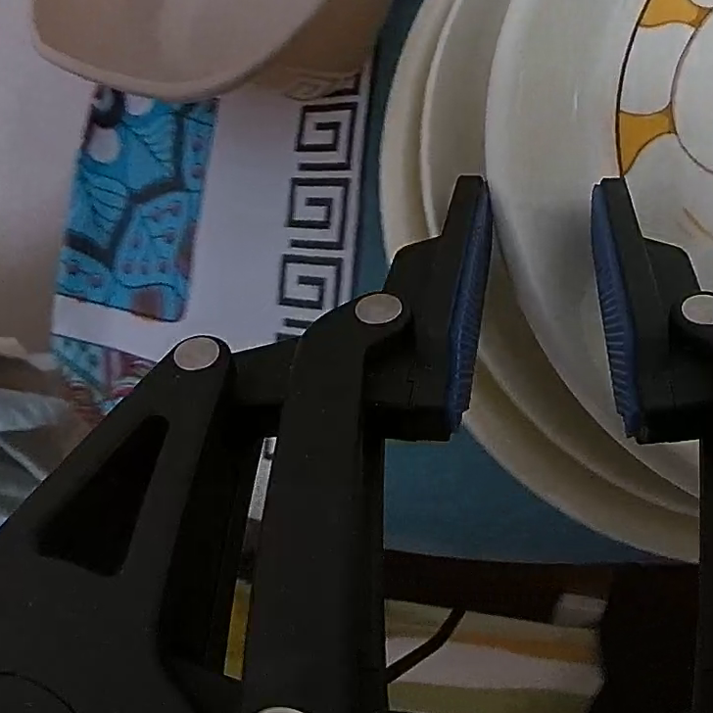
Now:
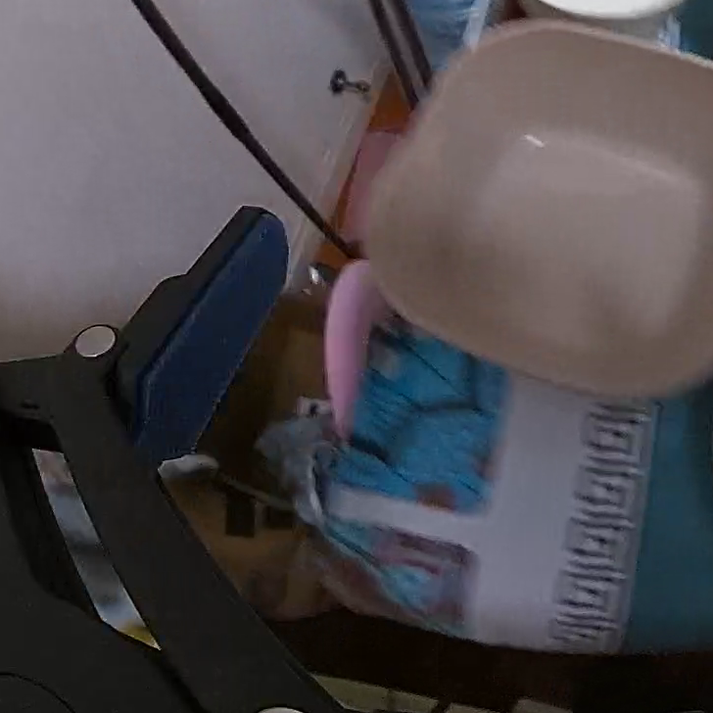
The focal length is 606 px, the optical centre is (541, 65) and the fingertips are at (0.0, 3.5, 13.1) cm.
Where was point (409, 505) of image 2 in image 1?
[128, 318]
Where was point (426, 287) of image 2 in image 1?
[107, 39]
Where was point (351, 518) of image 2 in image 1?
[74, 336]
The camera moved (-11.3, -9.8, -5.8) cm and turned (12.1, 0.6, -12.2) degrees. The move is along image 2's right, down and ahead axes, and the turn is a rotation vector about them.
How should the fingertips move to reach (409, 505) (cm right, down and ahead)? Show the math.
In image 1: (128, 318)
Lens distortion: too large to triangulate
Depth by eye: about 20.2 cm
Right of the camera: about -5.6 cm
Down from the camera: about 18.6 cm
From the fingertips = (right, down, depth) - fingertips = (-5.6, 18.6, 20.2) - (0.0, 3.5, 13.1) = (-5.6, 15.1, 7.1) cm
Between the fingers? no
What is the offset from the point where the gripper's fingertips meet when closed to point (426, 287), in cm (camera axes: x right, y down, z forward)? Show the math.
In image 1: (107, 39)
Lens distortion: too large to triangulate
Depth by eye: about 24.0 cm
Right of the camera: about -4.8 cm
Down from the camera: about 9.3 cm
From the fingertips = (right, down, depth) - fingertips = (-4.8, 9.3, 24.0) - (0.0, 3.5, 13.1) = (-4.8, 5.8, 10.9) cm
Between the fingers? no
